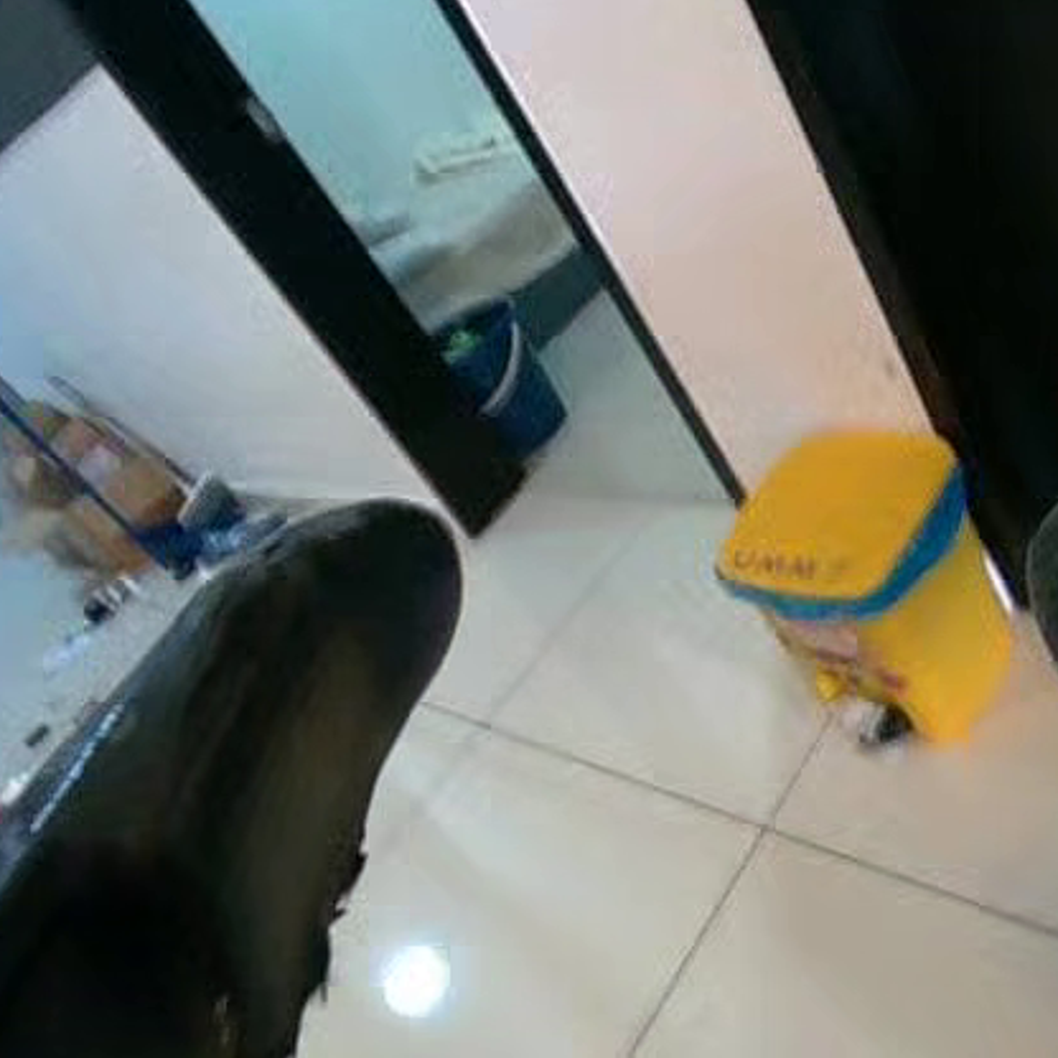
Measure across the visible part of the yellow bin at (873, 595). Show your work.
Physical size ≈ 19.6 cm
Opposite edges: (809, 655), (966, 510)
Apparent size = sqrt((966 - 809)^2 + (655 - 510)^2) = 214 px
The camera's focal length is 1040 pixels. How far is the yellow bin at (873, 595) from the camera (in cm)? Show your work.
Distance = focal length * physical size / apparent size = 1040 * 19.6 / 214 = 95.3 cm
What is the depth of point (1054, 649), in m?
0.106
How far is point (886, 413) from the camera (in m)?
0.961
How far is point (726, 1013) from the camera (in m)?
0.879
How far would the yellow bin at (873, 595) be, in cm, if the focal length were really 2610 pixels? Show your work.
Distance = focal length * physical size / apparent size = 2610 * 19.6 / 214 = 239.0 cm
